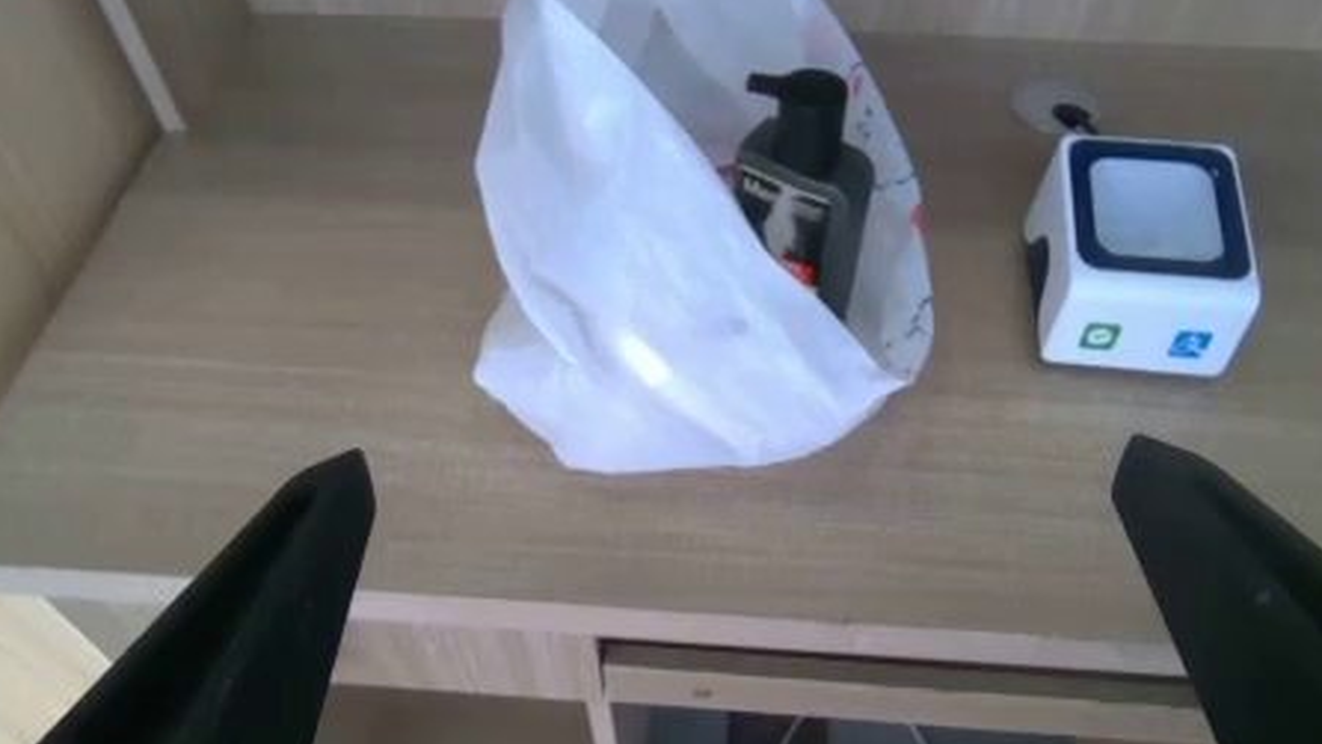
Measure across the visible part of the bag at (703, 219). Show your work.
Physical size: about 21.4 cm
Endpoints: (487, 219), (917, 219)
Size in pixels = 917 - 487 = 430 px
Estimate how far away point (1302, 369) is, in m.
0.502
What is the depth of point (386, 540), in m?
0.443
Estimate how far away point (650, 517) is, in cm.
44.9
